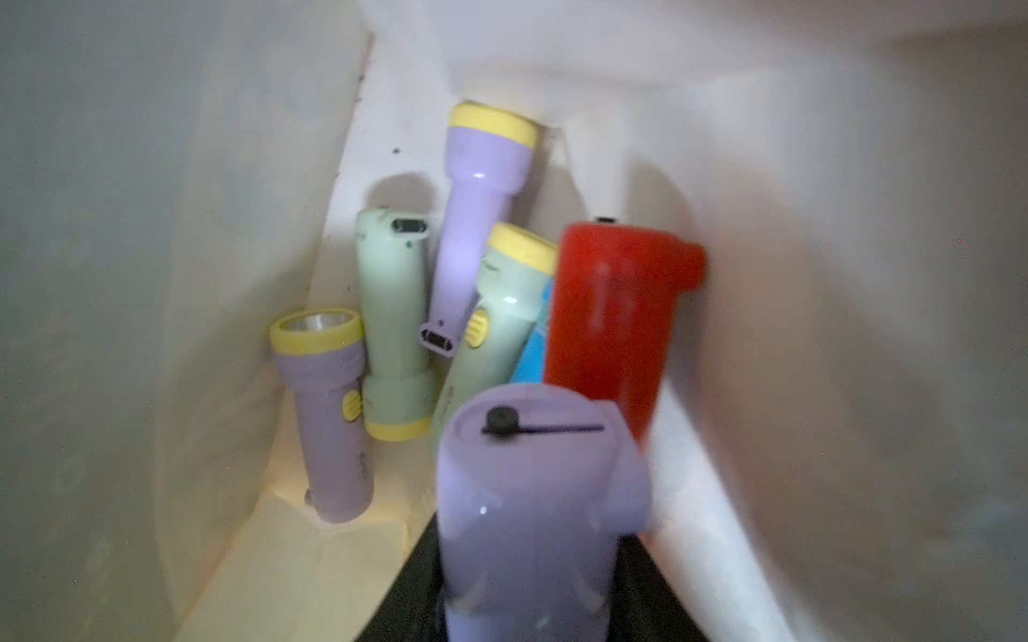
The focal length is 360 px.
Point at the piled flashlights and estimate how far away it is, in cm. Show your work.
Position in the image: (394, 327)
Edge pixels: (392, 210), (402, 441)
Apparent size = √((402 - 392)² + (441 - 210)²) = 231 px
Real size ≈ 11.0 cm
Distance from the camera = focal length · real size / apparent size = 360 · 11.0 / 231 = 17.1 cm
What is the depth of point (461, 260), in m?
0.170
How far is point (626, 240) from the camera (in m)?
0.100
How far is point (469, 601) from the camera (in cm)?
7.1
